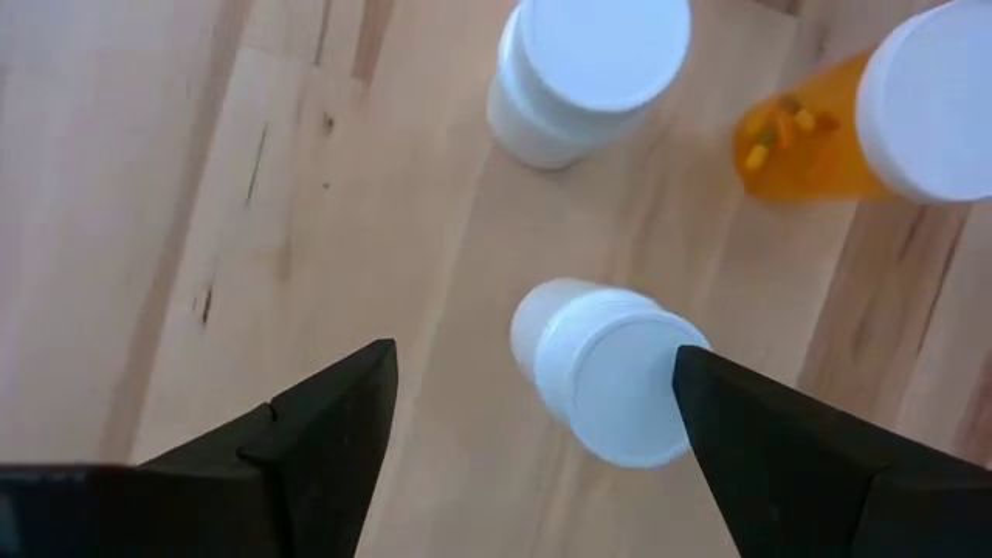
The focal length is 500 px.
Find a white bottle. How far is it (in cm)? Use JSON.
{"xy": [608, 380], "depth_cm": 10.8}
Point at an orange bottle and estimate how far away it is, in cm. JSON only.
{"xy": [837, 118], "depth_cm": 12.4}
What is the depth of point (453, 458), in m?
0.18
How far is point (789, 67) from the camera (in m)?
0.18
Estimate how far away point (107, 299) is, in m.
0.17
